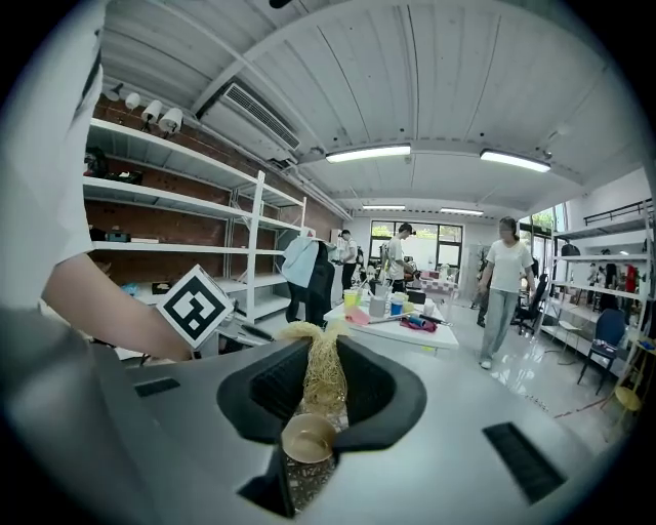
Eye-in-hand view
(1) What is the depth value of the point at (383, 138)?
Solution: about 194.2 cm
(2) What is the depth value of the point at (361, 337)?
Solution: about 63.7 cm
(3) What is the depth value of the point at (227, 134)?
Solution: about 157.5 cm
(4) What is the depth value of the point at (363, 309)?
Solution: about 85.0 cm
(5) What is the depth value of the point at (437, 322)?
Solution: about 56.7 cm
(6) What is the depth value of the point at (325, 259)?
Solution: about 115.6 cm
